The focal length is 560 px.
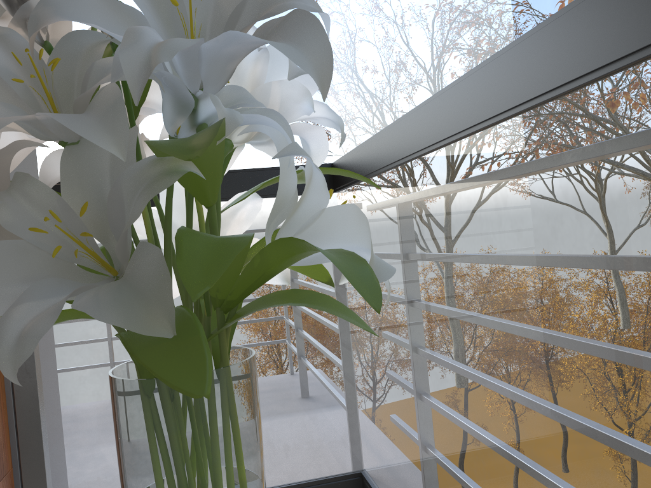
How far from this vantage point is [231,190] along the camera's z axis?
1.71 m

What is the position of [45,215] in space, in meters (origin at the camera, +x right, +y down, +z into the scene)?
(-0.23, -0.02, 0.45)

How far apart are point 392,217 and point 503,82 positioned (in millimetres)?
2477

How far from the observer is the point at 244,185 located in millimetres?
1720

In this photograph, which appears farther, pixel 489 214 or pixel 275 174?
pixel 489 214

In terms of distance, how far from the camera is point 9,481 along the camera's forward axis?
4.92 ft

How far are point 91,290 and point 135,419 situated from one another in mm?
142

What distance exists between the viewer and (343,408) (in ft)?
22.0

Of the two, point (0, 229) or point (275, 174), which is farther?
point (275, 174)

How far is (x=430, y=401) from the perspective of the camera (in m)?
4.81

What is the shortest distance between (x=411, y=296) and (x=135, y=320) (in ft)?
16.3

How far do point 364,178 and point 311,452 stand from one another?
6267 mm

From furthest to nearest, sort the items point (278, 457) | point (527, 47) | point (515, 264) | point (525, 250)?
point (278, 457)
point (515, 264)
point (525, 250)
point (527, 47)

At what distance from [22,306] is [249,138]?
0.95 ft

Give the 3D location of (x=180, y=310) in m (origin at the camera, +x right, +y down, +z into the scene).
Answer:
(-0.11, 0.05, 0.43)

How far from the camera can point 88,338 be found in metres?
3.55

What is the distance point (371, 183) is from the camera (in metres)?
0.66

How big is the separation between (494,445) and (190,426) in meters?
4.21

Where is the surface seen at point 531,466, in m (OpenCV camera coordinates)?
(1.47, 1.62, 4.02)

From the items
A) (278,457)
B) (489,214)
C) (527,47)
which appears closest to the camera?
(527,47)

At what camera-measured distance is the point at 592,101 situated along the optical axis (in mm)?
2476

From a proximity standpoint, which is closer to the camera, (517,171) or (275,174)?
(275,174)

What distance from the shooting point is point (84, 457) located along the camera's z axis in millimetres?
5692
